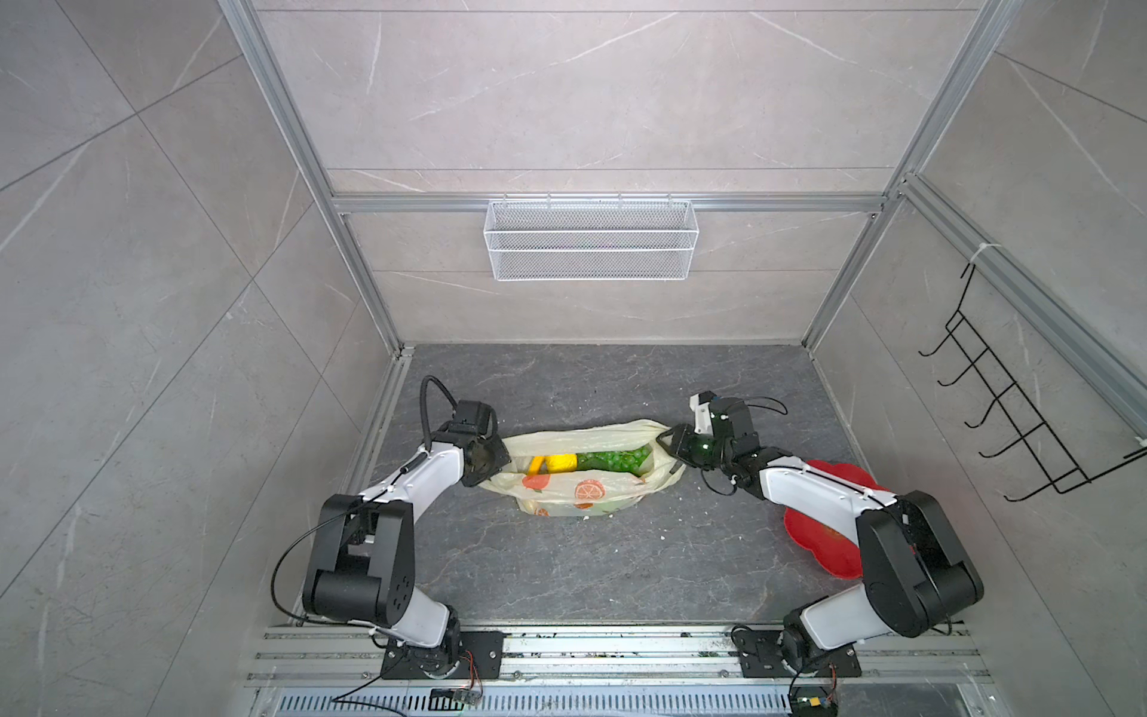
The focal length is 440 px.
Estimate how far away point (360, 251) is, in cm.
103.3
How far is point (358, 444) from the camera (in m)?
1.089
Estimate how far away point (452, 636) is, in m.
0.664
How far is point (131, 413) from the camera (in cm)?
54.5
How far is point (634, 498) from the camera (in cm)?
87.6
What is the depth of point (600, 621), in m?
0.798
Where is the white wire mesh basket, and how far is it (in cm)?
(622, 245), 90.2 cm
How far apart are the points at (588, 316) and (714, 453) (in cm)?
57.2
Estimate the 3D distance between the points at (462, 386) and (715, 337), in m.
0.722
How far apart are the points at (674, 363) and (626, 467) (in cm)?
37.2
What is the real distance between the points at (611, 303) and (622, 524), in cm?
57.3
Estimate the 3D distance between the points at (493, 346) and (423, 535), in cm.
54.1
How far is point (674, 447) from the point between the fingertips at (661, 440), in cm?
10.5
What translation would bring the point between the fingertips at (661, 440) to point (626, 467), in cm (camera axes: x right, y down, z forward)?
-6.8, 6.7, 4.8
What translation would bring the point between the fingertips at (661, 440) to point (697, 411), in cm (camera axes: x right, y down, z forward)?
6.0, -6.4, -6.1
